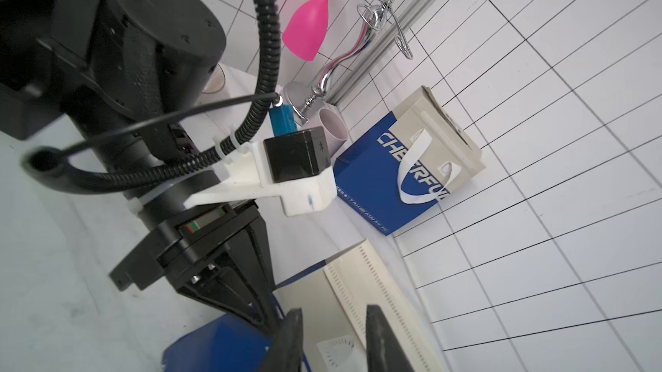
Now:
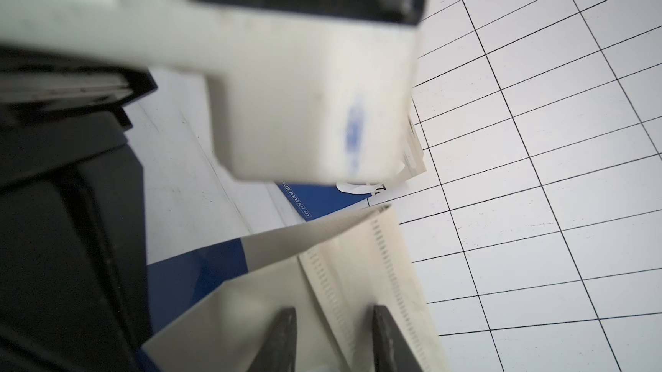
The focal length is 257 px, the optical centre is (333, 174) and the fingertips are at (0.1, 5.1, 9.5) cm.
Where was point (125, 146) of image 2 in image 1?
[259, 215]
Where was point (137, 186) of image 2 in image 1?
[264, 229]
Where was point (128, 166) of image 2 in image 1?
[261, 222]
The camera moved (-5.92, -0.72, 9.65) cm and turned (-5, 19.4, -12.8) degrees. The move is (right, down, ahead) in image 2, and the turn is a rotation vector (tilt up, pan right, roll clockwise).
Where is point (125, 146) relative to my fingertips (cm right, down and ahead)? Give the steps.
In image 1: (259, 215)
Lens distortion: small, but non-square pixels can throw off triangulation
Depth ≈ 7.6 cm
Right of the camera = (x - centre x) * depth / focal length = (125 - 333) * 7.6 / 257 = -6.2 cm
Down from the camera = (y - centre y) * depth / focal length = (146 - 174) * 7.6 / 257 = -0.8 cm
Offset = (right, down, depth) - fingertips = (-6.2, -0.8, 7.6) - (0.1, 5.1, 9.5) = (-6.3, -5.9, -1.9) cm
Between the fingers? no
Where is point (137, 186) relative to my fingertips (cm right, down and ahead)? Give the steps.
In image 1: (264, 229)
Lens distortion: small, but non-square pixels can throw off triangulation
Depth ≈ 7.9 cm
Right of the camera = (x - centre x) * depth / focal length = (137 - 333) * 7.9 / 257 = -6.0 cm
Down from the camera = (y - centre y) * depth / focal length = (186 - 174) * 7.9 / 257 = 0.4 cm
Offset = (right, down, depth) - fingertips = (-6.0, 0.4, 7.9) - (0.1, 5.1, 9.5) = (-6.1, -4.7, -1.6) cm
Between the fingers? no
